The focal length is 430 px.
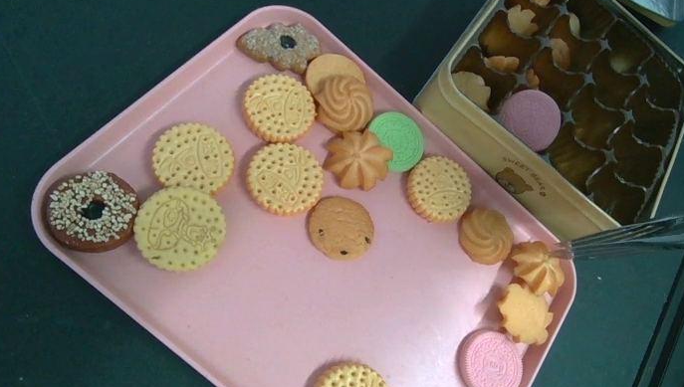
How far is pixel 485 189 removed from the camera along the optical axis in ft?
1.036

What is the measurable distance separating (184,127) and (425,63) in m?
0.190

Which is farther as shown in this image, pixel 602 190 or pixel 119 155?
pixel 602 190

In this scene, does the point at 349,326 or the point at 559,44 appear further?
the point at 559,44

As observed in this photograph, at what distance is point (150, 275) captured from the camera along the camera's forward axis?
0.245 metres

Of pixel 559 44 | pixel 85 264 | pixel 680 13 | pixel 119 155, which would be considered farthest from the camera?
pixel 680 13

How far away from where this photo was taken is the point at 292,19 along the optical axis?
12.30 inches

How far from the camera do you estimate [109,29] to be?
28.5 cm

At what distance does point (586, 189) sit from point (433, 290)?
134 millimetres

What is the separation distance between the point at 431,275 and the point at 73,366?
0.213 meters

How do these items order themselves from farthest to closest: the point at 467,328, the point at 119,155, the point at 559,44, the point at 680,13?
the point at 680,13, the point at 559,44, the point at 467,328, the point at 119,155

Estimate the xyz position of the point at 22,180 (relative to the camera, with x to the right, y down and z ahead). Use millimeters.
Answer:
(-176, -7, 247)

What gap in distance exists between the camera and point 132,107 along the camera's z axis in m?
0.259

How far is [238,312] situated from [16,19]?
0.220m

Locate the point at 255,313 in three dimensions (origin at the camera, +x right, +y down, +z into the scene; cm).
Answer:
(-5.0, 7.1, 25.4)

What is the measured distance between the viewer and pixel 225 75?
292 mm

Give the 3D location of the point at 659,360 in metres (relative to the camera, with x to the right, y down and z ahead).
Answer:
(0.250, 0.132, 0.320)

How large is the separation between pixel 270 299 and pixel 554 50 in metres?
0.266

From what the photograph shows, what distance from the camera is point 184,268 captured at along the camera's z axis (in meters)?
0.244

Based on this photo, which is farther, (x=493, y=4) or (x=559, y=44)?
(x=559, y=44)

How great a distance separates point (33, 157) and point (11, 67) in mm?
58

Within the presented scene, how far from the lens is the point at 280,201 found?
10.52 inches

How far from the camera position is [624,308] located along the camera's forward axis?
0.327m
